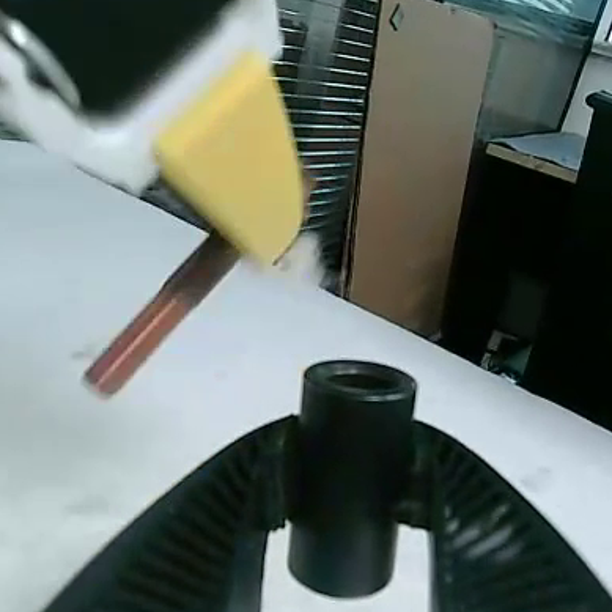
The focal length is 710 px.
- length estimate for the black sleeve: 4 cm
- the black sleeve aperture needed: 2 cm
